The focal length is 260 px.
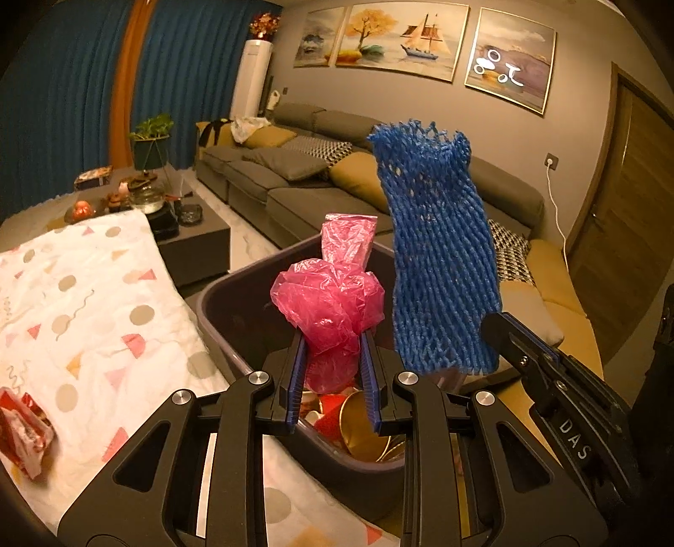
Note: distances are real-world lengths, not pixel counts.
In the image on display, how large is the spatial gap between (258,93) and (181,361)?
10.477 feet

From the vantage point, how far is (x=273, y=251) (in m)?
1.497

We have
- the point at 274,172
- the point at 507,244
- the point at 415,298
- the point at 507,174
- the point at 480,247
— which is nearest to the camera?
the point at 480,247

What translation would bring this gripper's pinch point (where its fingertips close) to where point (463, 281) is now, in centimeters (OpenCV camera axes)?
(7.7, -2.7, 0.8)

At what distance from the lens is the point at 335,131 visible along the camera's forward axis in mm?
1891

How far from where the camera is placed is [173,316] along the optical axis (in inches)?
9.24

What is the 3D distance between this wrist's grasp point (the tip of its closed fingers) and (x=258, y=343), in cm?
19.7

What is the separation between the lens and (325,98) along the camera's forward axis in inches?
82.74

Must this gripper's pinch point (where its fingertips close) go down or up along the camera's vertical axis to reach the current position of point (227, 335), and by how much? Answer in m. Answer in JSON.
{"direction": "down", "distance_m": 0.036}

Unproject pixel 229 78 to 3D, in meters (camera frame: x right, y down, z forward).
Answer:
(-1.276, -2.310, 2.302)

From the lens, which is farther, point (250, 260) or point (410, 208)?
point (250, 260)

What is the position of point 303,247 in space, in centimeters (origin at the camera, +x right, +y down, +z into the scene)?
(-3.7, -2.5, 31.3)

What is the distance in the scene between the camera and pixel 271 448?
157mm

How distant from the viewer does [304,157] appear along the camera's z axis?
1.668 m

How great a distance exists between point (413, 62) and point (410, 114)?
47.1 centimetres

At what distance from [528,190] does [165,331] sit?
1.689m

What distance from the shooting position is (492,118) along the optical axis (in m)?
1.239

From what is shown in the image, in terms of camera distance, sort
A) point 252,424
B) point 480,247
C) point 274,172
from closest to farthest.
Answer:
point 252,424 → point 480,247 → point 274,172

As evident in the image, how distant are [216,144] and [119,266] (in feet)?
7.720

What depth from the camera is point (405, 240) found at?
156 millimetres

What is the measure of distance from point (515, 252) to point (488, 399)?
0.901m

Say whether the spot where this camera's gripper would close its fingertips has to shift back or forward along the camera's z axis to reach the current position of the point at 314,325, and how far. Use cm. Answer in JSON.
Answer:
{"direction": "back", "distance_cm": 2.8}

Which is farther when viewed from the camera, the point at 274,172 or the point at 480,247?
the point at 274,172

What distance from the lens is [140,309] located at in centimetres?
22.5

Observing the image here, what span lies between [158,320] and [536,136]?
1.907 metres

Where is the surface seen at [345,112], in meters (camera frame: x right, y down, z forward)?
(0.096, -1.398, 2.009)

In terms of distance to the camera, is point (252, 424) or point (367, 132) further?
point (367, 132)
